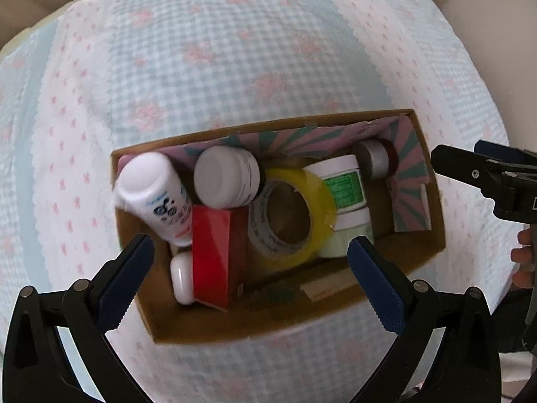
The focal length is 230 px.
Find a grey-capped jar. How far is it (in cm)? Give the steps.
Pixel: (224, 178)
Endpoints: (193, 177), (261, 177)
Apparent size = 261 - 193 = 68 px
Real size ≈ 6.0 cm
Distance = focal length * real size / apparent size = 230 * 6.0 / 68 = 20.3 cm
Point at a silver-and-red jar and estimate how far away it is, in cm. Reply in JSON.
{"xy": [375, 162], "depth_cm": 24.1}
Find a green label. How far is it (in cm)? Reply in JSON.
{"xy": [343, 191], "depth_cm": 21.7}
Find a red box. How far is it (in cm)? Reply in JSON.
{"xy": [216, 257], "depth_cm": 20.1}
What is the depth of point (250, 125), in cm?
19.0
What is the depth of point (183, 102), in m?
0.280
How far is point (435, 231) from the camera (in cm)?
19.5
